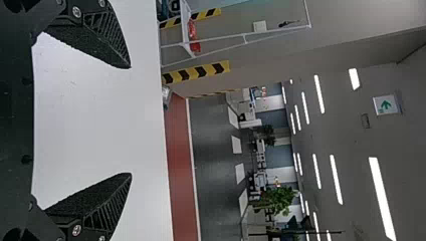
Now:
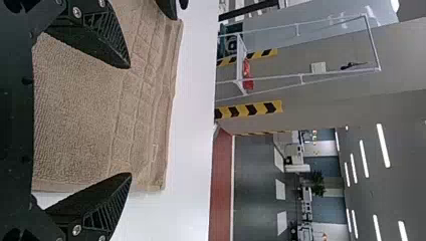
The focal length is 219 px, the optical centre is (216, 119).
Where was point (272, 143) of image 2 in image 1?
[225, 102]
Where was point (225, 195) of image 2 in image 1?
[185, 155]
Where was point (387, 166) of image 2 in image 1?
[322, 112]
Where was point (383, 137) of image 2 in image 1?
[319, 86]
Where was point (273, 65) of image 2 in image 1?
[218, 26]
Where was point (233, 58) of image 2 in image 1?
[178, 20]
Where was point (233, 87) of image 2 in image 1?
[181, 51]
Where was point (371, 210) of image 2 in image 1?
[311, 150]
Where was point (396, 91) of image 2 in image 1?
[323, 46]
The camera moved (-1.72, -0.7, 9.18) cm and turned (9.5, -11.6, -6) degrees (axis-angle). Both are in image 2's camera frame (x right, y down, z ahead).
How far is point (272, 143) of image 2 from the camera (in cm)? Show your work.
In image 1: (225, 102)
Lens distortion: small
Without the rotation = (225, 102) rotated by (-9.5, 11.6, 6) degrees = (270, 142)
Disparity in x = 270 - 272 = -2 px, too small to triangulate
Depth by eye ≈ 647.5 cm
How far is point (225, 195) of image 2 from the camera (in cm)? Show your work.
In image 1: (185, 155)
Lens distortion: small
Without the rotation = (185, 155) rotated by (-9.5, 11.6, 6) degrees = (224, 192)
Disparity in y = 192 - 195 = -3 px, too small to triangulate
Depth by eye ≈ 280.1 cm
